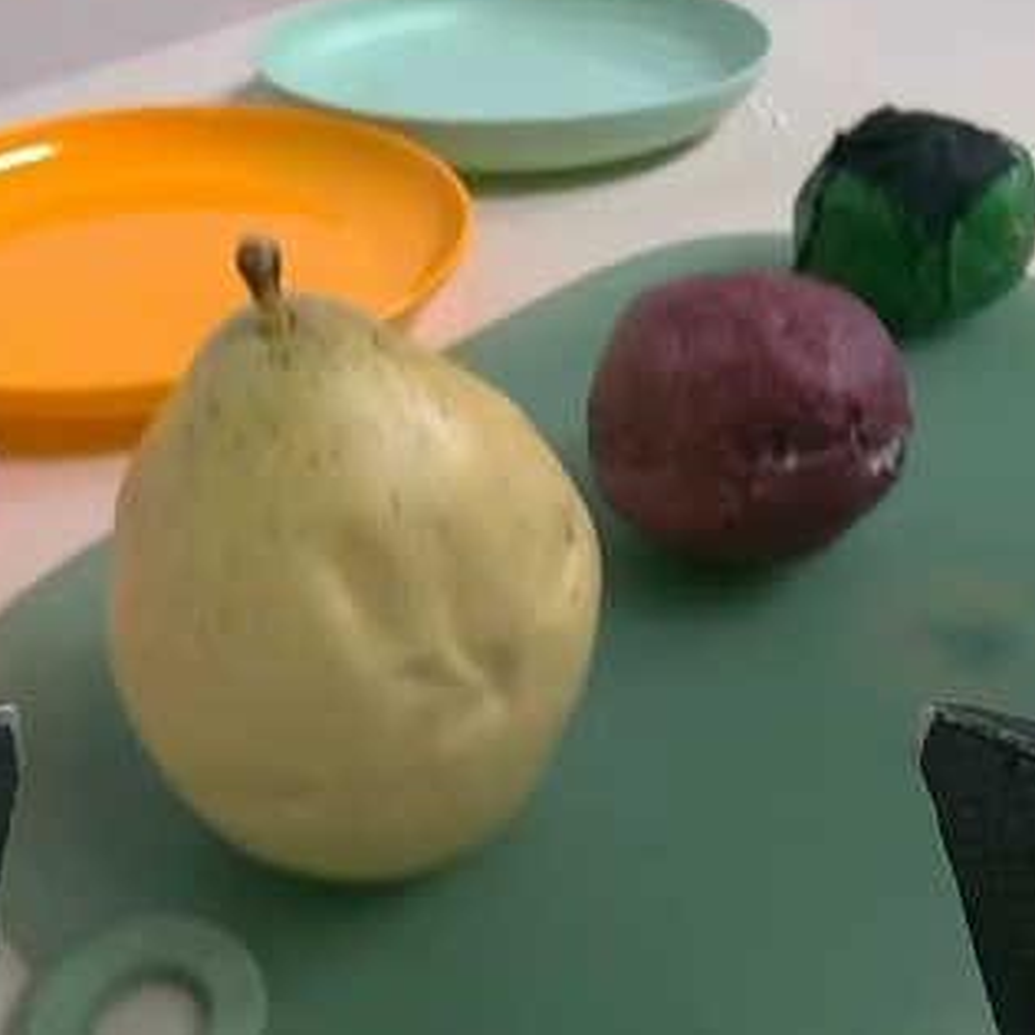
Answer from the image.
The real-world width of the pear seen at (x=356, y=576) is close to 7 cm.
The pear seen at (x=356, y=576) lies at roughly 16 cm from the camera.
